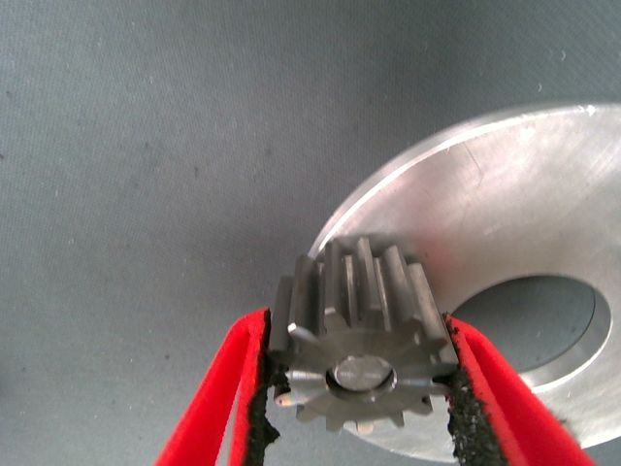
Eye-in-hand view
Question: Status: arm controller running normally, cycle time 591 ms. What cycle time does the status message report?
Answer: 591 ms

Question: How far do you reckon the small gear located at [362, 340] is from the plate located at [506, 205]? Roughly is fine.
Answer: approx. 49 mm

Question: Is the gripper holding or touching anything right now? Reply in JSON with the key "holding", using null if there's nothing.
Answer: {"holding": "a dark grey metal gear"}

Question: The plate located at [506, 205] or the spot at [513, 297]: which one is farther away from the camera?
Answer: the spot at [513, 297]

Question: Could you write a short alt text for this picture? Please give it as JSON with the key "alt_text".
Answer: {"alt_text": "A toothed metal part between two red and black gripper fingers, above a shiny metal ring on a dark grey surface"}

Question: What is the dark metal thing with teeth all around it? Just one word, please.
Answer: Gear

